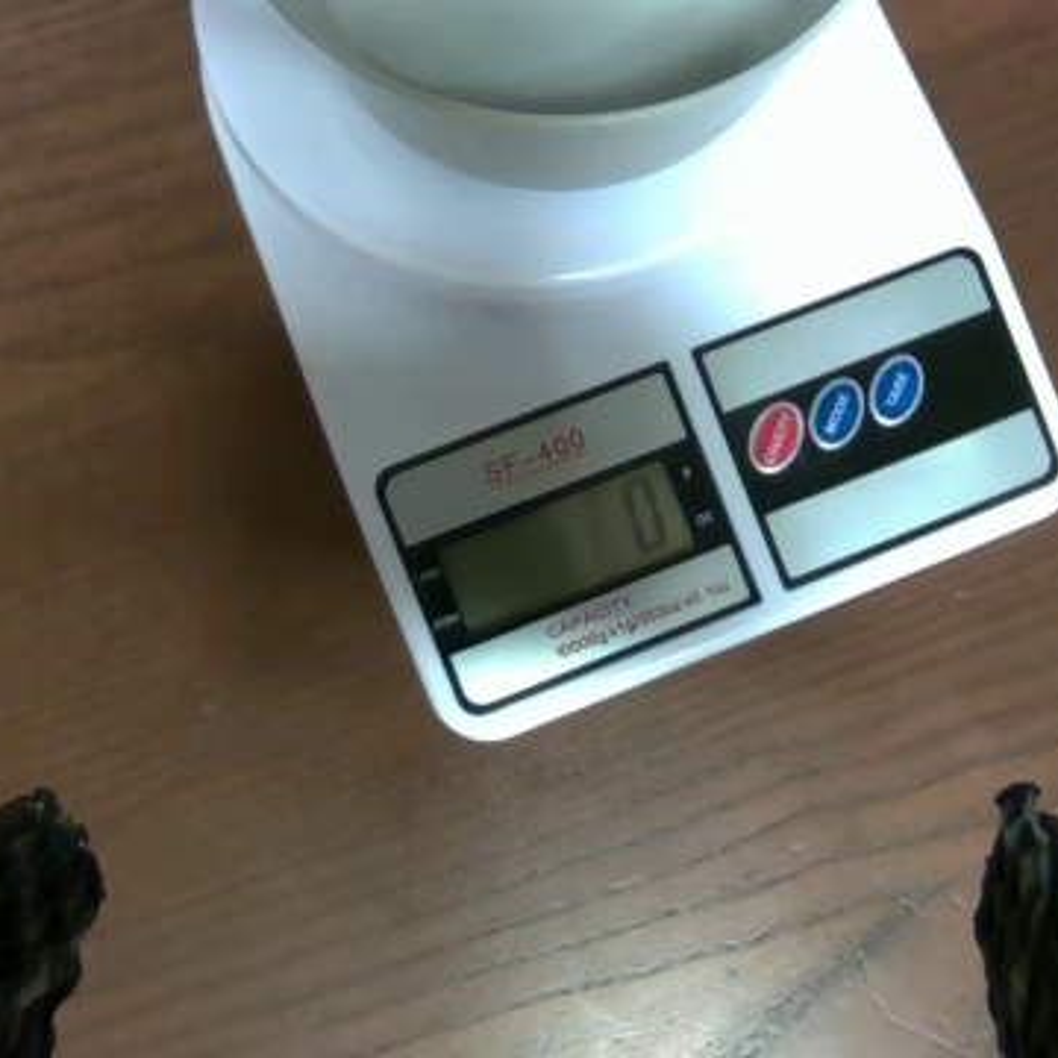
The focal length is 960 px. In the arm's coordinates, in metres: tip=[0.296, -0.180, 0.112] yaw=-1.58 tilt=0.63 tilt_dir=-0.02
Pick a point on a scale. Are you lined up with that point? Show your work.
Scale: pixel (686, 398)
Going straight down, the gripper lands at: (534, 778)
Offset right in the picture: about 0.031 m
Offset up in the picture: about 0.080 m
Picture right, in the arm's axes = (cos(yaw), sin(yaw)) = (cos(-1.58), sin(-1.58)) = (-0.009, -1.000)
Picture up, in the arm's axes = (-sin(yaw), cos(yaw)) = (1.000, -0.009)
Move = offset right * picture right + offset up * picture up = 0.031 * (-0.009, -1.000) + 0.080 * (1.000, -0.009) = (0.080, -0.032) m
Target = tip + move = (0.296, -0.180) + (0.080, -0.032) = (0.376, -0.212) m
Length of the move = sqrt(0.080^2 + (-0.032)^2) = 0.086 m
Lined up (within 0.02 m)? 0.086 >= 0.02, so no
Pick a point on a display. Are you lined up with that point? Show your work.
Display: pixel (606, 530)
Going straight down, the gripper lands at: (534, 778)
Offset right in the picture: about 0.015 m
Offset up in the picture: about 0.052 m
Picture right, in the arm's axes = (cos(yaw), sin(yaw)) = (cos(-1.58), sin(-1.58)) = (-0.009, -1.000)
Picture up, in the arm's axes = (-sin(yaw), cos(yaw)) = (1.000, -0.009)
Move = offset right * picture right + offset up * picture up = 0.015 * (-0.009, -1.000) + 0.052 * (1.000, -0.009) = (0.052, -0.015) m
Target = tip + move = (0.296, -0.180) + (0.052, -0.015) = (0.348, -0.195) m
Length of the move = sqrt(0.052^2 + (-0.015)^2) = 0.054 m
Lined up (within 0.02 m)? 0.054 >= 0.02, so no
